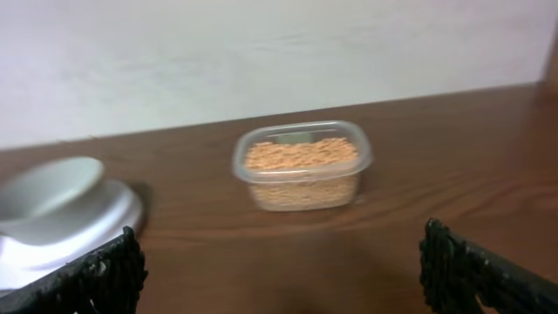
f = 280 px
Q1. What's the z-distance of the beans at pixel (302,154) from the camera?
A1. 36.1 cm

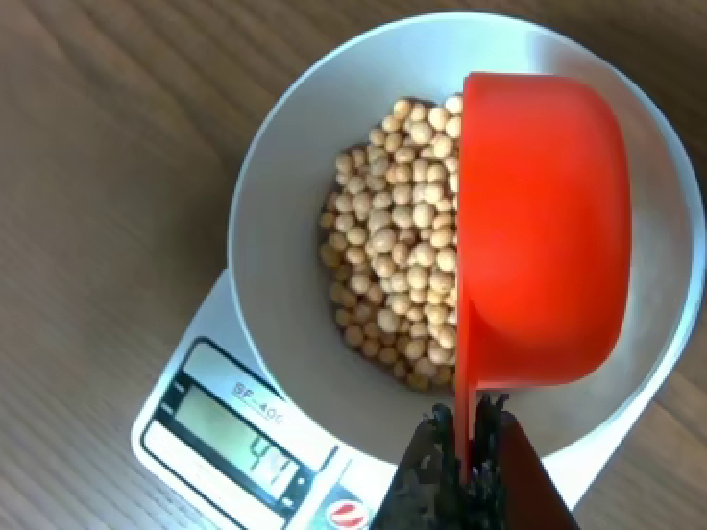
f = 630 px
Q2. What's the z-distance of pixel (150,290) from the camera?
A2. 27.8 cm

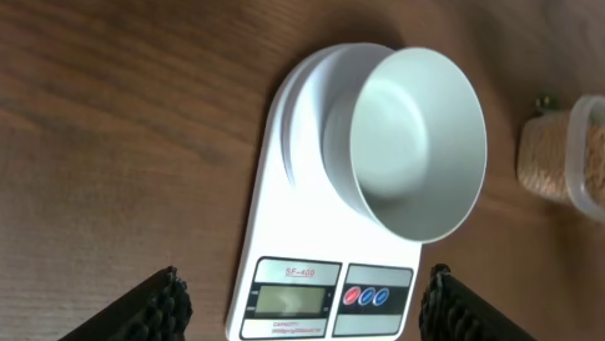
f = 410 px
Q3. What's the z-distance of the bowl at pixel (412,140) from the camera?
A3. 30.1 cm

